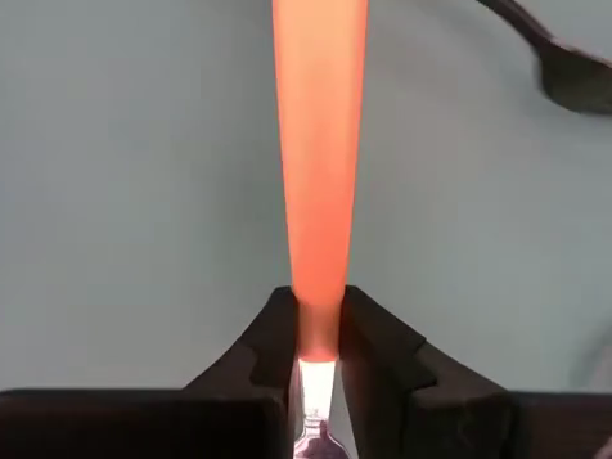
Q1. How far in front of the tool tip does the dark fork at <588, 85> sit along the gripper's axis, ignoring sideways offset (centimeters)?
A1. 4 centimeters

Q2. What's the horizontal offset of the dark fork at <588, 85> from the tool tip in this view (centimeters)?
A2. right 8 centimeters

